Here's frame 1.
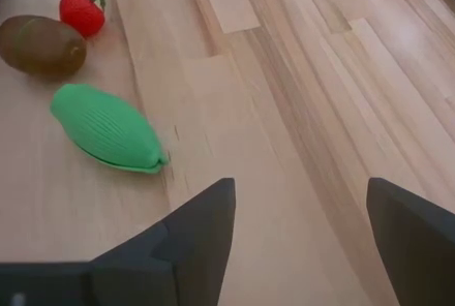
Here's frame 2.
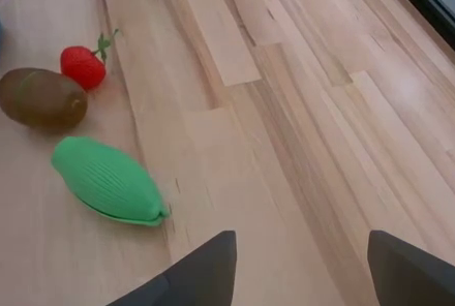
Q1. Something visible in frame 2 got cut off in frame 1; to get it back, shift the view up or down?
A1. up

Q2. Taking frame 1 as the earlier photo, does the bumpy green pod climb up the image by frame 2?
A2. no

